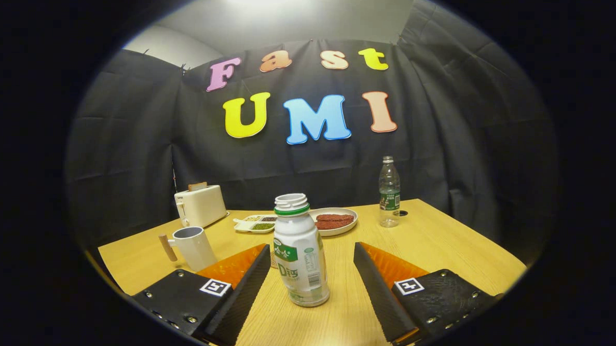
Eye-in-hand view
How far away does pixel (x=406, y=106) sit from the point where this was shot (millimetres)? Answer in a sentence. Pixel (x=406, y=106) has a depth from the camera of 784 mm.
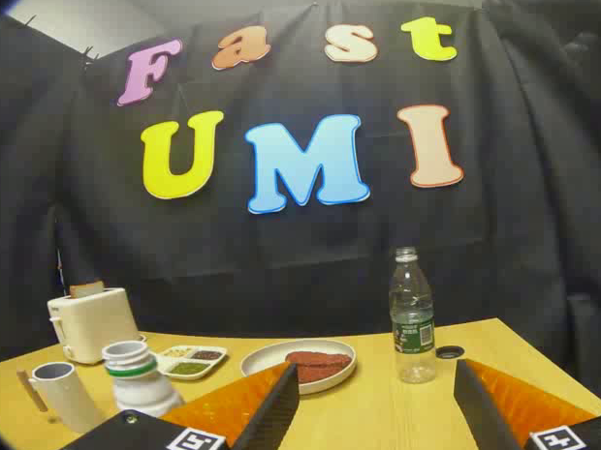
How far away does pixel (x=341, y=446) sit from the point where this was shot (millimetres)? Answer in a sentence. Pixel (x=341, y=446) has a depth from the camera of 252 mm.
